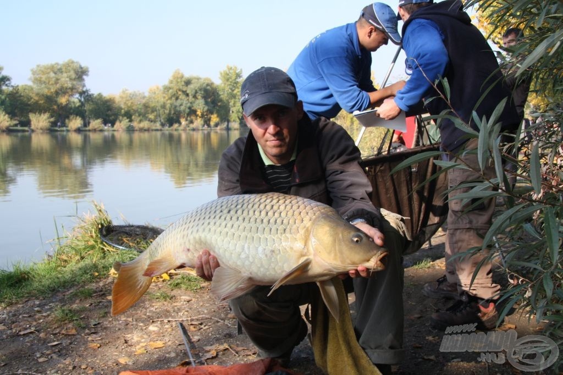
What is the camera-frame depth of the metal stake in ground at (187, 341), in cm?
229.0
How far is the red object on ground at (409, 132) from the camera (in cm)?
520.3
